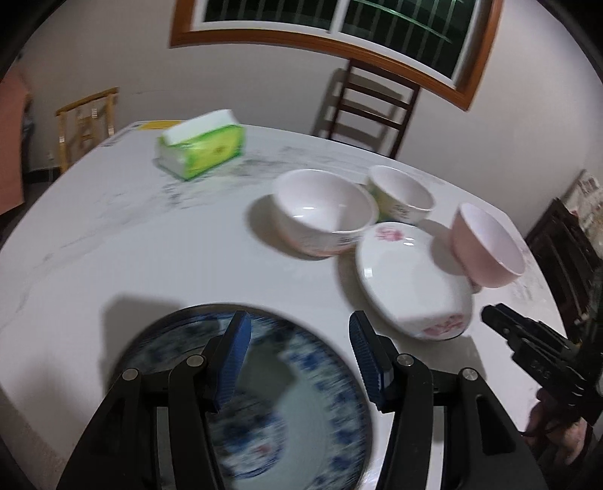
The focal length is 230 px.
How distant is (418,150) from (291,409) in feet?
4.30

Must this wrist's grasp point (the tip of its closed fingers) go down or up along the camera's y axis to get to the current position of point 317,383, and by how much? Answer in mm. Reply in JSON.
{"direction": "down", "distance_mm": 70}

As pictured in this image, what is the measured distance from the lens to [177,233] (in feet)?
0.83

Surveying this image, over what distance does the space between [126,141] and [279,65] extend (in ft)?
2.49

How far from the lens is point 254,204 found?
311 mm

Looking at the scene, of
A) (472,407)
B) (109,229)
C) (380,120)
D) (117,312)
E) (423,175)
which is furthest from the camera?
(380,120)

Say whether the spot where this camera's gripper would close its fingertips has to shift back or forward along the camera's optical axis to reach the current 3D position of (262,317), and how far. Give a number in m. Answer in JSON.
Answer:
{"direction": "forward", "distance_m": 0.057}

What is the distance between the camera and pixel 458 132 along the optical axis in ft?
3.03

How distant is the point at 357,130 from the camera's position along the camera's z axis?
3.336 ft

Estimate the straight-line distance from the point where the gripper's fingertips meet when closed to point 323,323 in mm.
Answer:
94

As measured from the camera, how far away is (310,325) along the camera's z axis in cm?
21.3

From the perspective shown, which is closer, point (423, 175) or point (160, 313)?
point (160, 313)

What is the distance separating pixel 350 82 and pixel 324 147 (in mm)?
641

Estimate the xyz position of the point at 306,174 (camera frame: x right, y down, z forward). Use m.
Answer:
(0.007, -0.102, 0.277)

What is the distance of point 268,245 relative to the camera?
268 millimetres

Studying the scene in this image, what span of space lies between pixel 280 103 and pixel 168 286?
103.1 cm

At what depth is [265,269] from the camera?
9.66 inches

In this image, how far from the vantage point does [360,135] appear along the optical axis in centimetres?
103.0

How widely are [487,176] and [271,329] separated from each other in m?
1.65

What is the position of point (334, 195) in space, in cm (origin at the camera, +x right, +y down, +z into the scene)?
(4.4, -7.9, 29.5)

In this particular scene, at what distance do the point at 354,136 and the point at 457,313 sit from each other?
1051 millimetres

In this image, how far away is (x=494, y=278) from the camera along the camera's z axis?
0.775 feet

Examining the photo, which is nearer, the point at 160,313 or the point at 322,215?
the point at 160,313

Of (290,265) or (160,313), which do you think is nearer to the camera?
(160,313)

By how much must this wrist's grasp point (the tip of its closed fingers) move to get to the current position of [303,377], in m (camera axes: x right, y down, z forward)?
(0.003, 0.065, 0.042)

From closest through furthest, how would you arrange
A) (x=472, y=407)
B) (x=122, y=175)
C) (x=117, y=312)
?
(x=472, y=407)
(x=117, y=312)
(x=122, y=175)

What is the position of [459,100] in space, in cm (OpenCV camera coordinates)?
(82.6, -80.6, 78.2)
